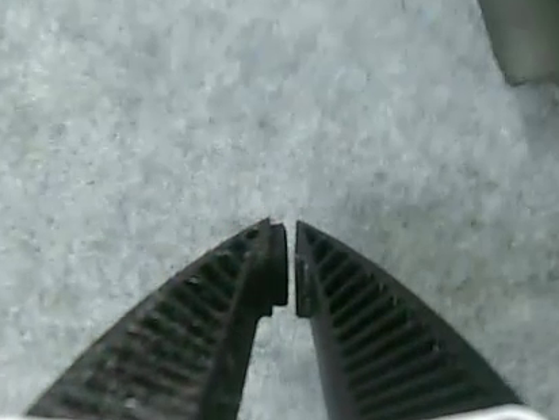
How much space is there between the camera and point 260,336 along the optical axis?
0.149 m

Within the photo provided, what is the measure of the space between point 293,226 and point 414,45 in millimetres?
56

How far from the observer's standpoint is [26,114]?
158 mm

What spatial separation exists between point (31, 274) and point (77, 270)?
1.1 centimetres

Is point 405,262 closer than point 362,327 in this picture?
No

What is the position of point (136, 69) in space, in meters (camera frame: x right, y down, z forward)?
(-0.037, -0.036, 0.157)

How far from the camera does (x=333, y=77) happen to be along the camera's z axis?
0.154m

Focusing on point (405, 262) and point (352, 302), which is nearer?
point (352, 302)

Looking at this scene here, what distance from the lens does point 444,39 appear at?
15.4 cm

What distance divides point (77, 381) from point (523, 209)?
0.107 meters

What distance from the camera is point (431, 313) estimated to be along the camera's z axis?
0.339 ft

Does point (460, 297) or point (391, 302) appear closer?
point (391, 302)

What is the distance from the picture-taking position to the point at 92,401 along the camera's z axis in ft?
0.290

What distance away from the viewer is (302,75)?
15.5cm

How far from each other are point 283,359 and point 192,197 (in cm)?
4.5

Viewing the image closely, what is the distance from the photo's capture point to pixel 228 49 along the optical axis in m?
0.157

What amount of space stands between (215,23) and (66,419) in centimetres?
10.5

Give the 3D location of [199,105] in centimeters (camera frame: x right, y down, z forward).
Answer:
(-2.0, -2.7, 15.5)

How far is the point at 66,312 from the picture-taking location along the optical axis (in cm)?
15.3

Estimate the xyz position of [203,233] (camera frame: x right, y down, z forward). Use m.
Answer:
(-0.018, 0.006, 0.152)

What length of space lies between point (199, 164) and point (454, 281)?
0.068m
